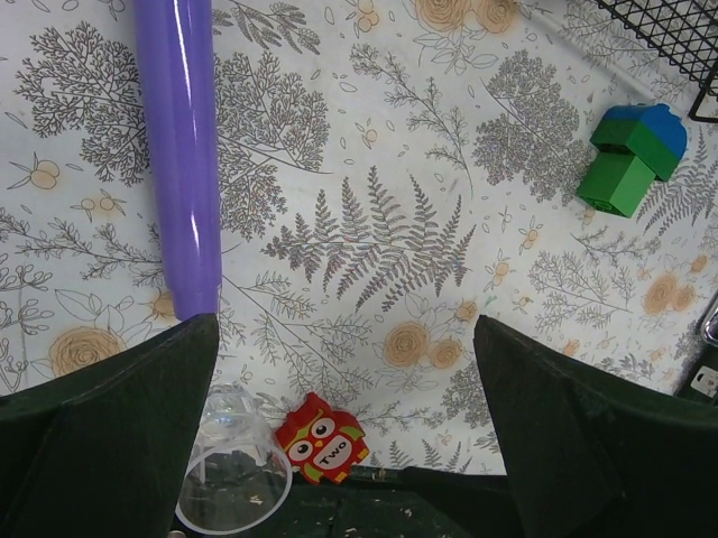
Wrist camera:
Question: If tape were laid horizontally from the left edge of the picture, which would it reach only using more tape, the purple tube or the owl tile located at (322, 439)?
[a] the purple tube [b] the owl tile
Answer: b

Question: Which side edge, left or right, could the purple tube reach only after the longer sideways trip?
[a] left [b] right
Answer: b

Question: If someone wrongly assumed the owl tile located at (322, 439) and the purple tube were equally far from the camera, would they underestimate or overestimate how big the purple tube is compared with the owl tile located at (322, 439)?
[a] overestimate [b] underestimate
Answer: a

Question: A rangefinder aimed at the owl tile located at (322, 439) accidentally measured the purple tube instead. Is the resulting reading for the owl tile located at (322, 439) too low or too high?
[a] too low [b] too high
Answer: a

